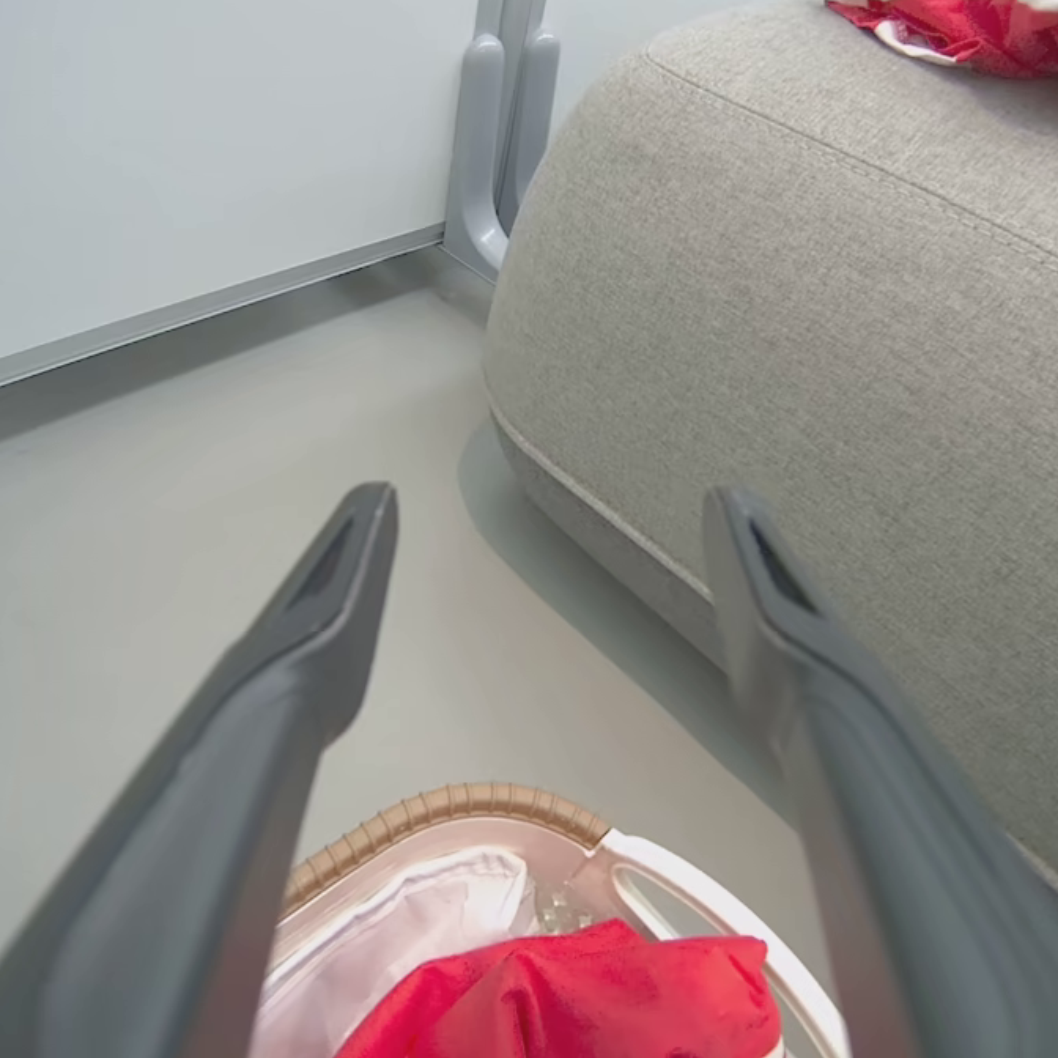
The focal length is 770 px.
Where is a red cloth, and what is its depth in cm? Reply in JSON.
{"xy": [599, 994], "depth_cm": 20.4}
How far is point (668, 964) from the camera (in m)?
0.212
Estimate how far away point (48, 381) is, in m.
0.562
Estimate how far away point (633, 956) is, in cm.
21.2
